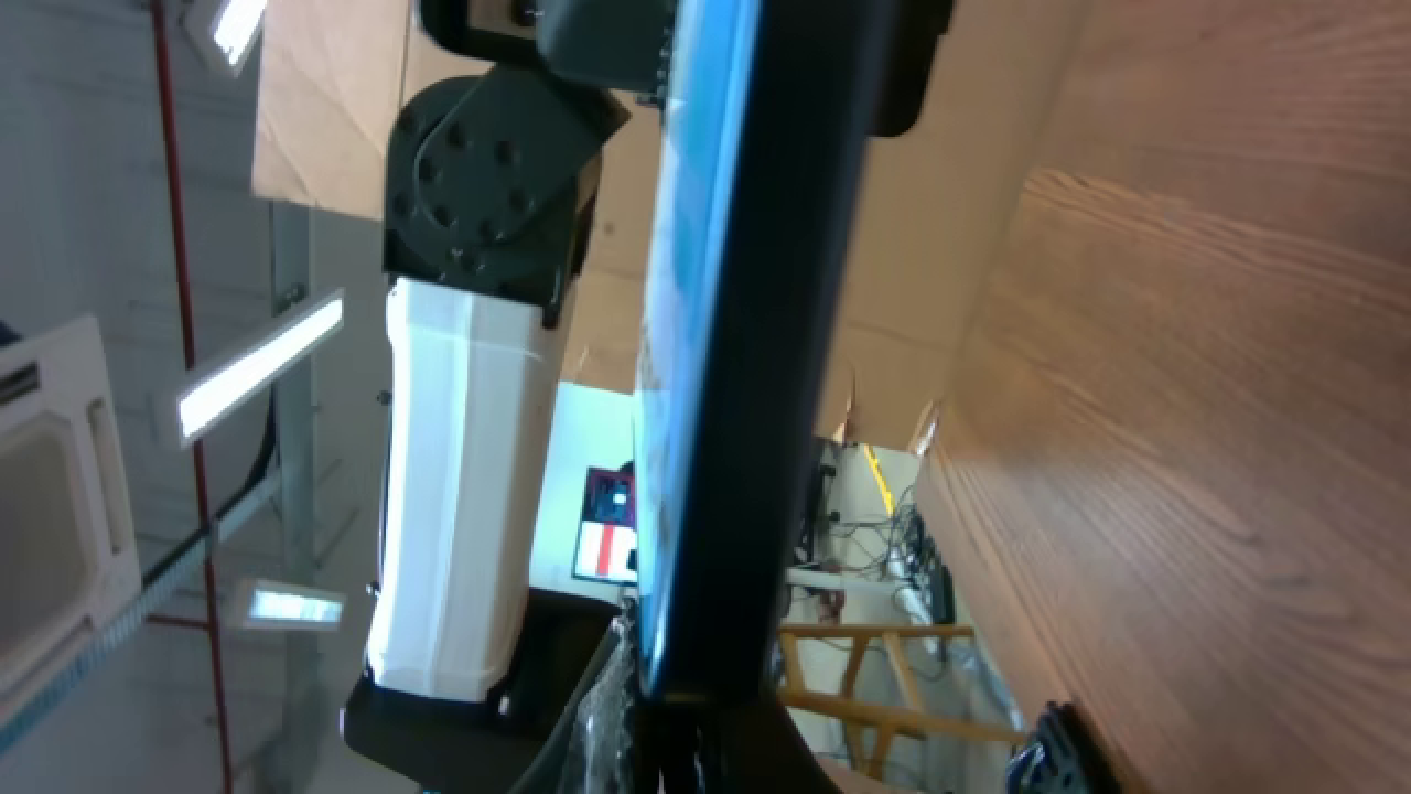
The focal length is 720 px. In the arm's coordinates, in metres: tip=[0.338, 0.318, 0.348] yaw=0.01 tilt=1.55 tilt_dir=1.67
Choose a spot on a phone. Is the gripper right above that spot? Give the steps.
Phone: at (739, 331)
Where the gripper would land: right of the image
Error right in the image ≈ 0.053 m (measured in the arm's xy plane; from this camera angle, the point appears left of the landing spot)
Error up in the image ≈ -0.016 m
Image right, in the arm's axes = (cos(yaw), sin(yaw)) = (cos(0.01), sin(0.01)) = (1.000, 0.010)
Image up, in the arm's axes = (-sin(yaw), cos(yaw)) = (-0.010, 1.000)
Move = error right * image right + error up * image up = 0.053 * (1.000, 0.010) + (-0.016) * (-0.010, 1.000) = (0.053, -0.015) m
Target = tip + move = (0.338, 0.318) + (0.053, -0.015) = (0.391, 0.303) m
Length of the move = sqrt(0.053^2 + (-0.015)^2) = 0.055 m
Lined up (within 0.02 m)? 0.055 >= 0.02, so no
